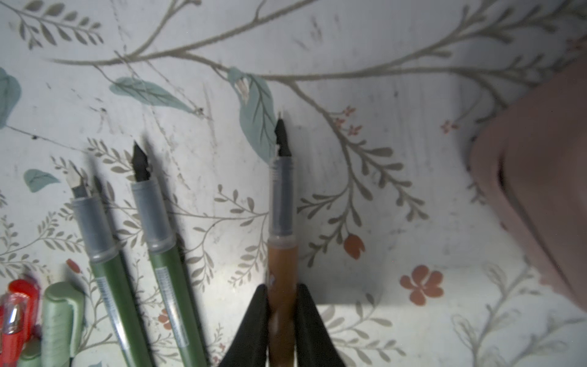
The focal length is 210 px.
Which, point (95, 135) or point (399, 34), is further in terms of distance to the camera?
point (95, 135)

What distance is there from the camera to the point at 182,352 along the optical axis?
10.4cm

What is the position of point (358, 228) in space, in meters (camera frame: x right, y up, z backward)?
(0.030, -0.018, -0.083)

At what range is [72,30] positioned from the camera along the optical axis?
8.5 cm

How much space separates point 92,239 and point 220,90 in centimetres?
9.1

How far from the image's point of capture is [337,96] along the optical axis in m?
0.073

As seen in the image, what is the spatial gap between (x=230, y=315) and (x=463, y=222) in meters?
0.110

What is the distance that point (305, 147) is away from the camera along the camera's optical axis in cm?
7.9

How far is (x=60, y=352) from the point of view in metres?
0.128

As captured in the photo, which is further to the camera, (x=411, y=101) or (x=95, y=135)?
(x=95, y=135)

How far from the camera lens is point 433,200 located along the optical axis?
7.5 cm

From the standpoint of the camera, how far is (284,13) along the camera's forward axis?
70mm

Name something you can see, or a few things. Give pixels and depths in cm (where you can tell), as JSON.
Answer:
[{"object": "pink case", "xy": [539, 190]}, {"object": "uncapped golden-brown pen", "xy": [282, 250], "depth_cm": 7.7}]

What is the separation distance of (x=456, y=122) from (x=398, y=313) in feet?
0.246

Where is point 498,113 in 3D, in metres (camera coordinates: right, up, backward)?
(0.068, 0.020, -0.065)

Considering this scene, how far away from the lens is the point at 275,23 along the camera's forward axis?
7.1cm

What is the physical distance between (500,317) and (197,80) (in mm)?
148

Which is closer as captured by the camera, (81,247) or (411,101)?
(411,101)
